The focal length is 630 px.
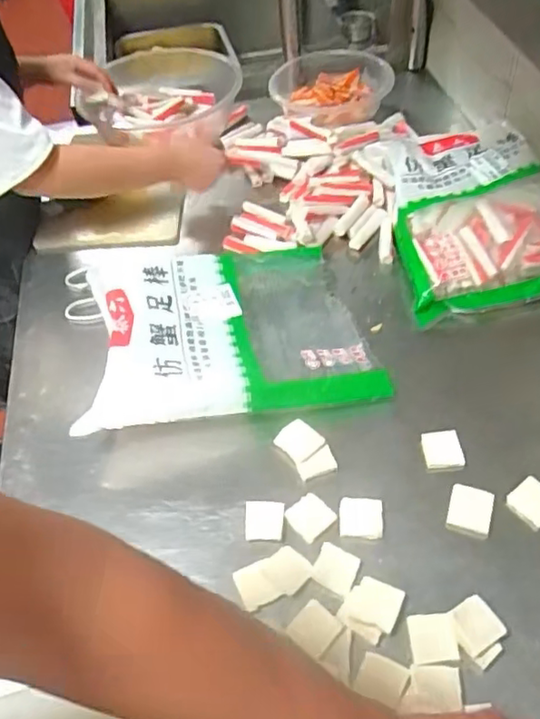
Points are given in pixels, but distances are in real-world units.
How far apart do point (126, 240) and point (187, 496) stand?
478 millimetres

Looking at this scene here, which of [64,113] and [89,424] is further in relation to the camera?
[64,113]

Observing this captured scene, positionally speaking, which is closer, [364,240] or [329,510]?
[329,510]

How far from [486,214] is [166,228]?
0.498 metres

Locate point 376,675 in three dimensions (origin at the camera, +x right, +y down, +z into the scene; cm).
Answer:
(9.8, 29.1, 57.4)

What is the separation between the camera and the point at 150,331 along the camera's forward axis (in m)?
0.775

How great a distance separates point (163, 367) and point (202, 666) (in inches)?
17.57

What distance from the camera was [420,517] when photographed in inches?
26.49

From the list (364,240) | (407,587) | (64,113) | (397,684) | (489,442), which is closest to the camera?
(397,684)

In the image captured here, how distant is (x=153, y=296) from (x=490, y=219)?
484mm

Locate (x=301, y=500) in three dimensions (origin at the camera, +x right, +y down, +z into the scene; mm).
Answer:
(36, 157, 698)

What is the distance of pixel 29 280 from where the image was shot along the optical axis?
1.001 m

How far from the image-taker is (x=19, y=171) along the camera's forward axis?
2.769 ft

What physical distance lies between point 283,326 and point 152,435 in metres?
0.253

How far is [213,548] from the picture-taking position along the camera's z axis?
675mm

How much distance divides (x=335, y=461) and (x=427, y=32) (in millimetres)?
1094

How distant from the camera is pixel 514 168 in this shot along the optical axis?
0.945 m

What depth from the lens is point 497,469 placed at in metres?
0.694

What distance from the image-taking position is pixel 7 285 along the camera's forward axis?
1034 mm

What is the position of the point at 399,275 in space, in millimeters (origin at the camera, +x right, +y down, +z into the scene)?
(191, -124, 920)

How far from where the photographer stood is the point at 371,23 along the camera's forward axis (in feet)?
4.799

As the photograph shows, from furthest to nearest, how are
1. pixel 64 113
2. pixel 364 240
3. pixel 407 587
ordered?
pixel 64 113, pixel 364 240, pixel 407 587

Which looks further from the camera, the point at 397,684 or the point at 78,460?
the point at 78,460
